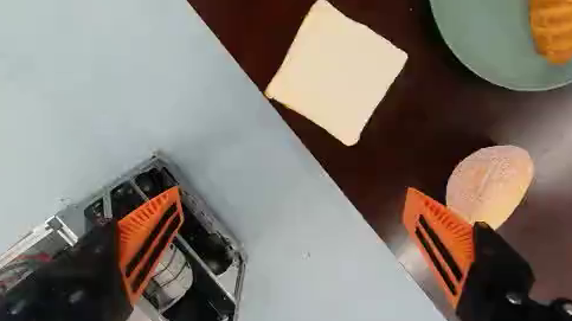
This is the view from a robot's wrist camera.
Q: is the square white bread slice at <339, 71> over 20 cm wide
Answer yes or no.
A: No.
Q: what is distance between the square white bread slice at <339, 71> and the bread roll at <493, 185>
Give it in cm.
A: 19.8 cm.
